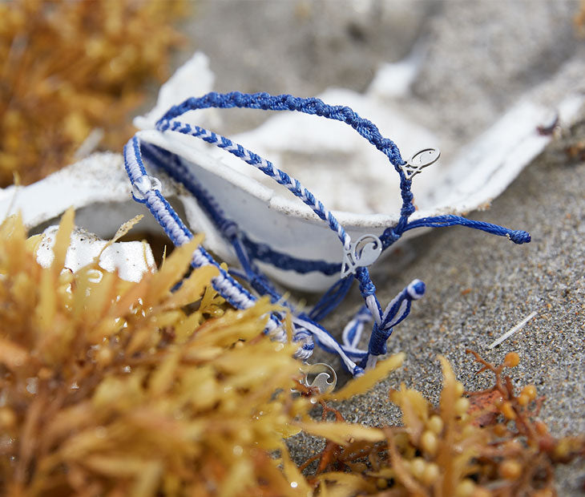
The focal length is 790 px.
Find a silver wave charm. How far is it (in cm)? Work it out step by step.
Location: (361, 254)
Edges: (341, 271), (379, 239)
Size in the image = √((379 - 341)² + (271 - 239)²) = 50 px
Physical size ≈ 1.2 cm
Depth = focal length × physical size / size in the image = 790 × 1.2 / 50 = 19.0 cm
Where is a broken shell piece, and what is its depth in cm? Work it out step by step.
Location: (92, 248)
Edges: (39, 244), (154, 263)
Size in the image = √((154 - 39)² + (263 - 244)²) = 117 px
Physical size ≈ 2.9 cm
Depth = focal length × physical size / size in the image = 790 × 2.9 / 117 = 19.6 cm
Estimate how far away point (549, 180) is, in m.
0.252
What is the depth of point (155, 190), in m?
0.202
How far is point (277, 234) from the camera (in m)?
0.222
